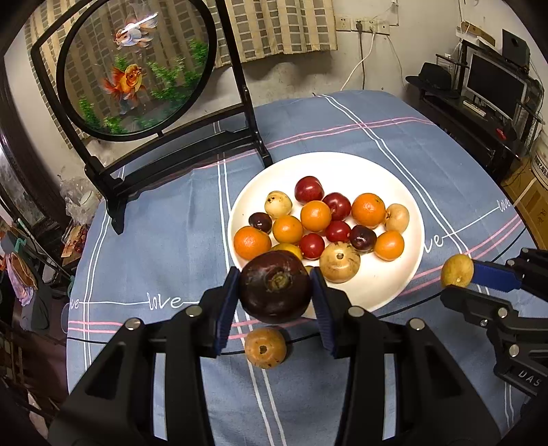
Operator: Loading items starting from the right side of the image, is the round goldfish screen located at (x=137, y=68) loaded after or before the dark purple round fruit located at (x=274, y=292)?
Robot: after
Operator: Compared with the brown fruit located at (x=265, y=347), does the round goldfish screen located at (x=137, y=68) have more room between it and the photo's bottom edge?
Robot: yes
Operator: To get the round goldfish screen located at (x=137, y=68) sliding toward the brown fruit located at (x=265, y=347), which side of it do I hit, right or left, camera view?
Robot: left
